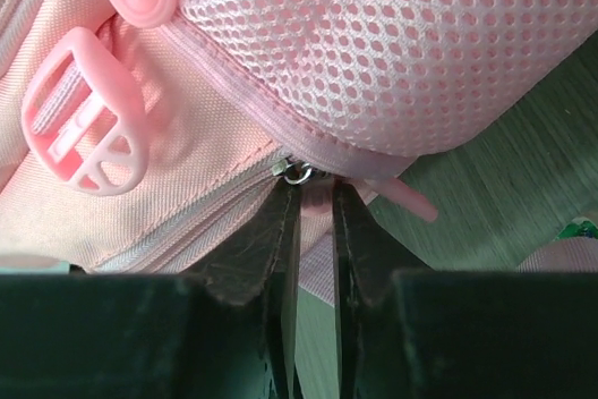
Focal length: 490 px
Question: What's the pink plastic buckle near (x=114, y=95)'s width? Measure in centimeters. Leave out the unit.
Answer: 3.7

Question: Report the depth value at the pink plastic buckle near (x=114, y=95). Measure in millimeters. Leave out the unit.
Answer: 113

